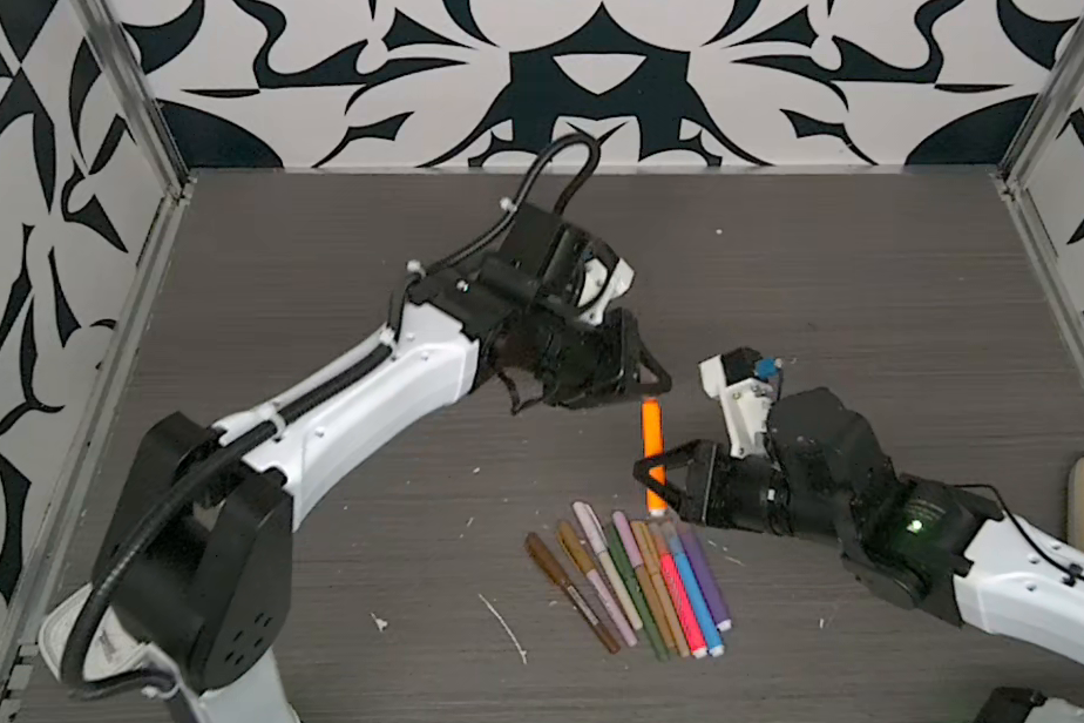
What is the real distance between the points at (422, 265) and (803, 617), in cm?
50.9
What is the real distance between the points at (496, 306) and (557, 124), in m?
0.64
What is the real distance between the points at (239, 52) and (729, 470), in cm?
81.3
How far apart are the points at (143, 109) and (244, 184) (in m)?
0.16
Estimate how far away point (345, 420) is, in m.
0.52
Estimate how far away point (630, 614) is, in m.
0.85
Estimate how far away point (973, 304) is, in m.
1.12
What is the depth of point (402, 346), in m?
0.58
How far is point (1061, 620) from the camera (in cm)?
51.8
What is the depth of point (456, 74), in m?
1.15
